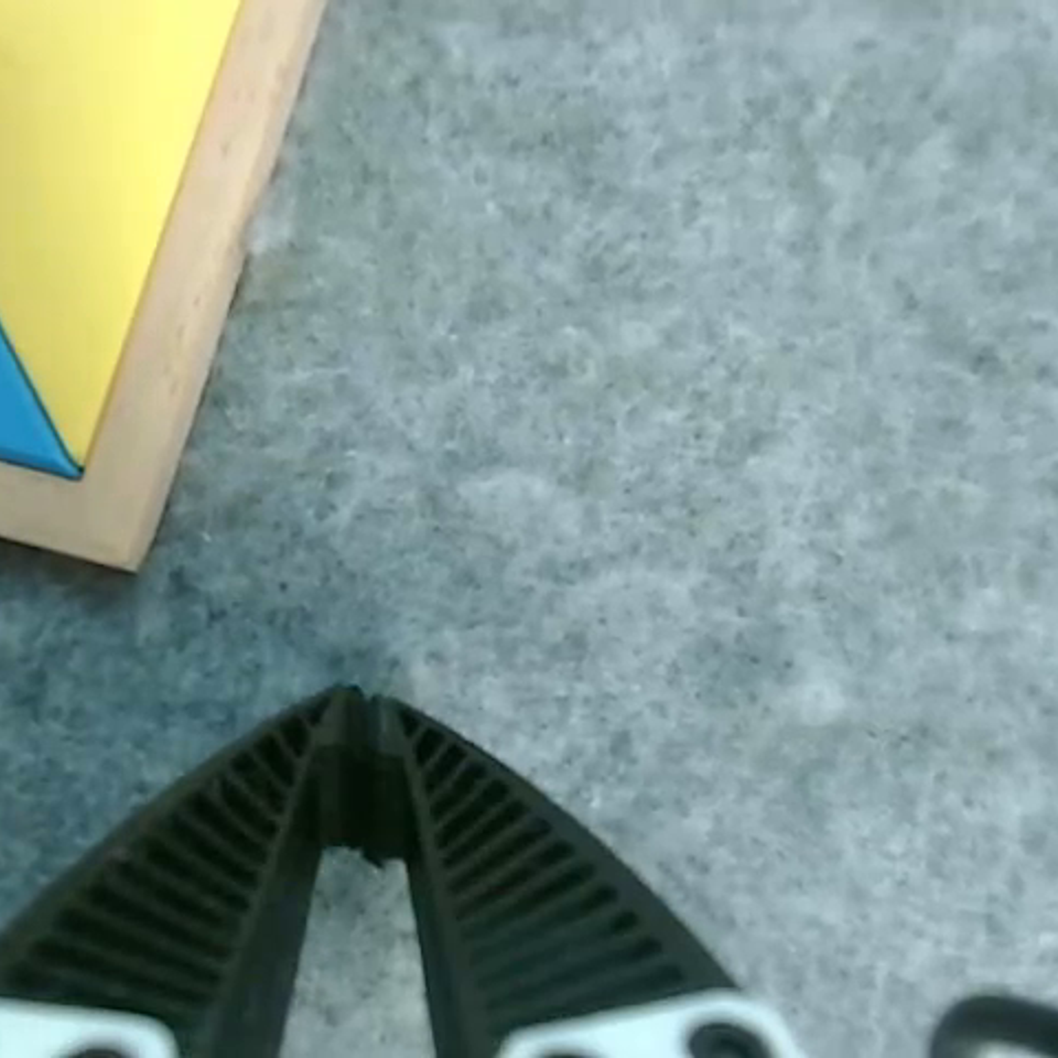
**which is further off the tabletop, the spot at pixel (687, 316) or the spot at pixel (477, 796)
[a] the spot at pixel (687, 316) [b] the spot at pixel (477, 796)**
b

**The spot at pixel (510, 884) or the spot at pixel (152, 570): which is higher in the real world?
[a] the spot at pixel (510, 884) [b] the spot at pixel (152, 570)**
a

